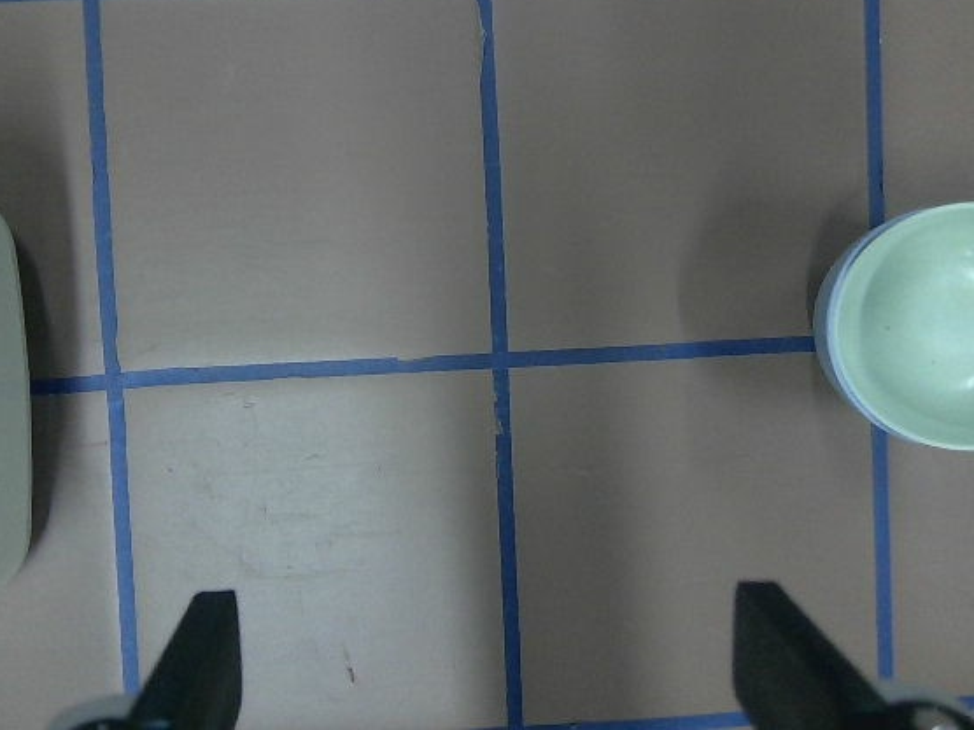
Question: What movement along the gripper's own three axes takes its tips to the green bowl located at x=894, y=310? A rough figure will do. Write numbers in words.
Answer: Right two hundred eighty-two millimetres, up twenty-two millimetres and forward three hundred forty-four millimetres

